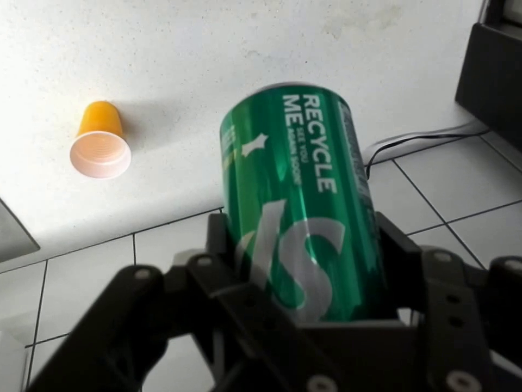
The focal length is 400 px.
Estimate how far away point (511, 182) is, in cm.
80.0
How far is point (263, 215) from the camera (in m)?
0.13
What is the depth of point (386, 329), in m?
0.10
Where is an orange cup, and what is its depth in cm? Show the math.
Pixel: (98, 142)
Endpoints: (100, 100), (100, 178)
Apparent size = 178 - 100 = 78 px
Physical size ≈ 13.2 cm
Distance = focal length × physical size / apparent size = 400 × 13.2 / 78 = 67.7 cm
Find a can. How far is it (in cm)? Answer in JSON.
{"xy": [296, 185], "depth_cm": 13.3}
